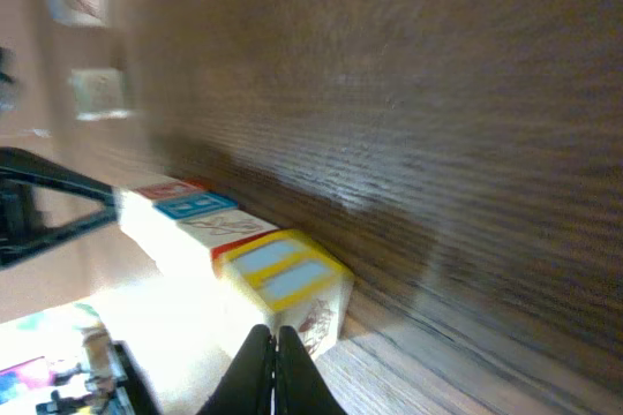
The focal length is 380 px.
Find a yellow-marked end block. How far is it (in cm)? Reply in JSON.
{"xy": [286, 281], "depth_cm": 10.3}
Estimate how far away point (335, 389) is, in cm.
13.3
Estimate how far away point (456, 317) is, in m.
0.086
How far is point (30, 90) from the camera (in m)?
0.777
